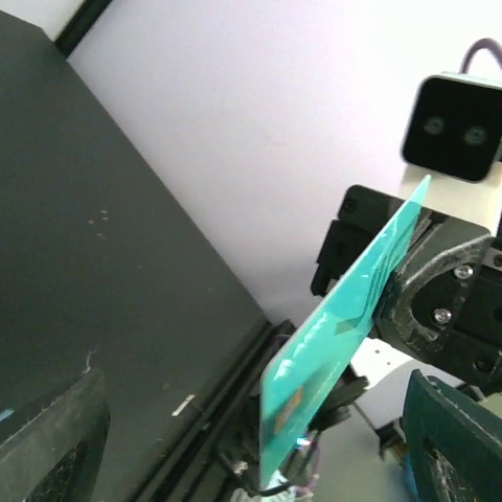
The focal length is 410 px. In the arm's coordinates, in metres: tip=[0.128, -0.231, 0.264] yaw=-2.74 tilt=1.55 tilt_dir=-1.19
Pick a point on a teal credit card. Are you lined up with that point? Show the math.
Teal credit card: pixel (298, 379)
Going straight down, the gripper lands at: (256, 396)
Offset right in the image ~ -0.004 m
Offset up in the image ~ -0.009 m, after correcting for the viewing angle (in raw pixels, the point is above the landing spot)
Image right, in the arm's axes = (cos(yaw), sin(yaw)) = (cos(-2.74), sin(-2.74)) = (-0.920, -0.391)
Image up, in the arm's axes = (-sin(yaw), cos(yaw)) = (0.391, -0.920)
Move = offset right * image right + offset up * image up = -0.004 * (-0.920, -0.391) + (-0.009) * (0.391, -0.920) = (0.000, 0.010) m
Target = tip + move = (0.128, -0.231) + (0.000, 0.010) = (0.128, -0.221) m
Distance to move = sqrt(0.000**2 + 0.010**2) = 0.010 m
Lined up (within 0.02 m)? 0.010 < 0.02, so yes
